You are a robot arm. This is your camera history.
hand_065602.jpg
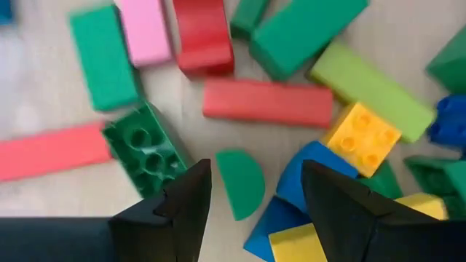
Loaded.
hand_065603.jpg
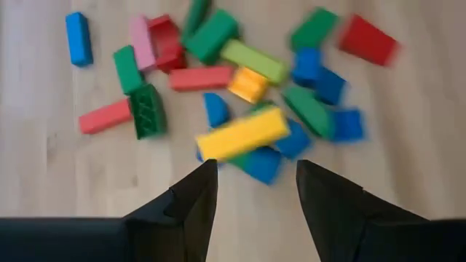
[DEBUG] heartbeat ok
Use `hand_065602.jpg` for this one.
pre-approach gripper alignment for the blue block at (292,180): Right: 2 centimeters; down: 1 centimeter.
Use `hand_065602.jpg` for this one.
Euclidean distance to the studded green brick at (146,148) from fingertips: 6 centimeters.
